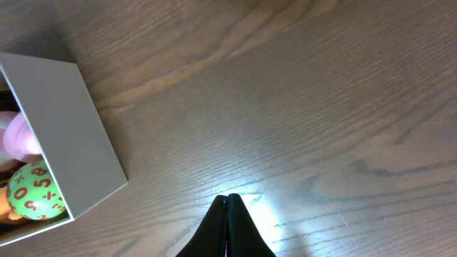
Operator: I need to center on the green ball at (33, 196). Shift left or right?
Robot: left
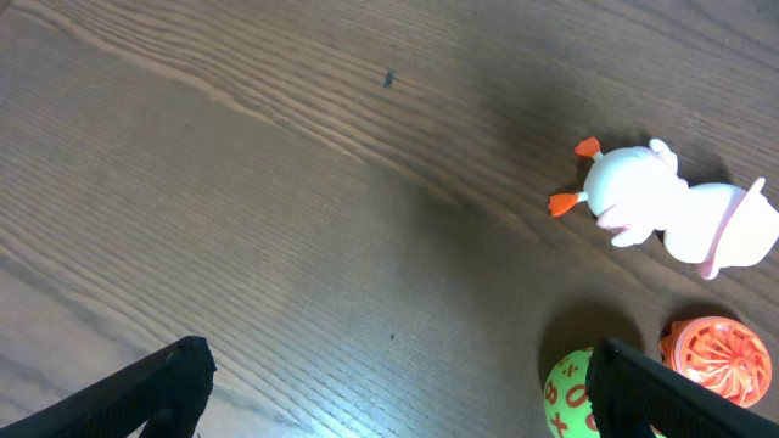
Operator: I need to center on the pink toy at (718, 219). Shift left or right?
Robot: right
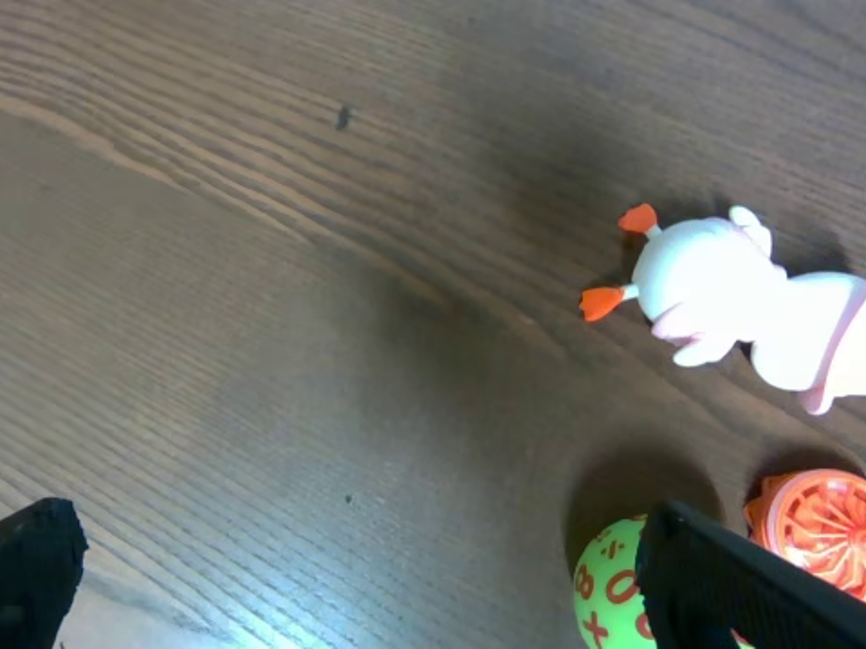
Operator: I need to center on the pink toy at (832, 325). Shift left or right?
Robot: right
